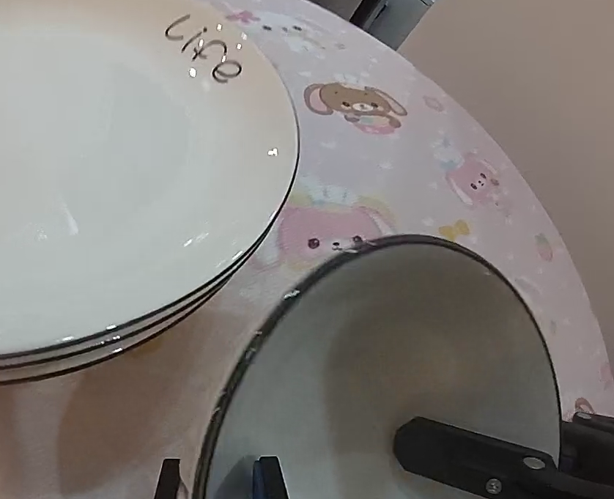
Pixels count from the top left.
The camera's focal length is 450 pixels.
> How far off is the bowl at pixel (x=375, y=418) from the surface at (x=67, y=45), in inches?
8.3
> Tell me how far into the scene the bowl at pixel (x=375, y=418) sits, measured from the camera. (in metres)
0.139
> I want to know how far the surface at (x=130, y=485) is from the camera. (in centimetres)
11.4
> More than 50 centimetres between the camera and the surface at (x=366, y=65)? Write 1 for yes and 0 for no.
0
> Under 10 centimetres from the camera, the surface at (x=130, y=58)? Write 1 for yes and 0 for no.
0
